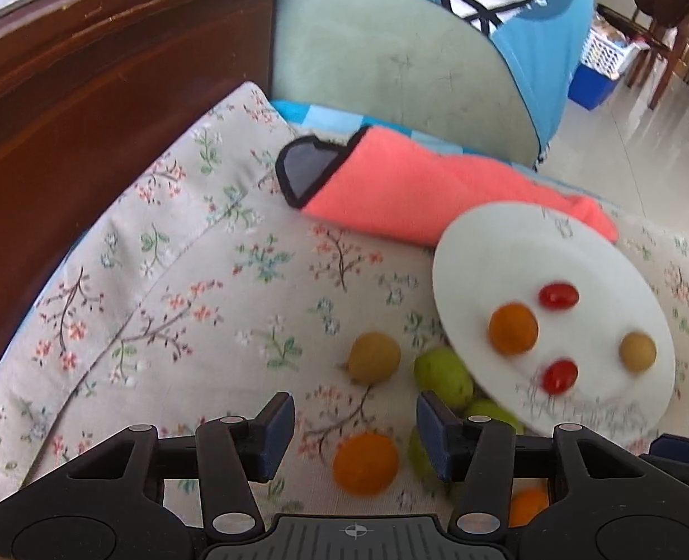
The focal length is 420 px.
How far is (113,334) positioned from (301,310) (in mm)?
117

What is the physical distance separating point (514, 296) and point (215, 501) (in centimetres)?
25.2

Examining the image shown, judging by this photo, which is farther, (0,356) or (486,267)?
(486,267)

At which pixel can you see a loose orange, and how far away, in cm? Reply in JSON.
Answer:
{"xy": [366, 463], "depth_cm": 17.3}

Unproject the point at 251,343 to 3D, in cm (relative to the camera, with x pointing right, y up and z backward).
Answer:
(-5.3, -3.6, -23.2)

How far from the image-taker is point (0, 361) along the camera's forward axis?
7.19 inches

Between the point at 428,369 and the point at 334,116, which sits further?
the point at 334,116

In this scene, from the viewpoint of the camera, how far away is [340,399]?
217 millimetres

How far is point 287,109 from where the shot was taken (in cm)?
40.6

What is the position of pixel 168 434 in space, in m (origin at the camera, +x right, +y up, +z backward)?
(-0.092, -0.079, -0.192)

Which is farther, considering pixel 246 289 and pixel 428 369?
pixel 246 289

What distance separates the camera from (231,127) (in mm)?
333

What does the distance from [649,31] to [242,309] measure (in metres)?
2.759

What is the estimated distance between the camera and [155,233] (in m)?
0.264

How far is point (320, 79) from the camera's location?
431mm

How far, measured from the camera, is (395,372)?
0.758ft

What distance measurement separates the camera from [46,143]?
184 millimetres

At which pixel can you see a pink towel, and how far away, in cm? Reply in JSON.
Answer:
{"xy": [413, 189], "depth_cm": 30.5}

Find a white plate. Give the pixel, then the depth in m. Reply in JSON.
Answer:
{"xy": [514, 249], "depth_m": 0.298}

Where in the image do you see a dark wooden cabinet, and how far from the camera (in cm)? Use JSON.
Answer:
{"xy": [49, 110], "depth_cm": 17.5}

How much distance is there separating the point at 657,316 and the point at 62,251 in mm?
438
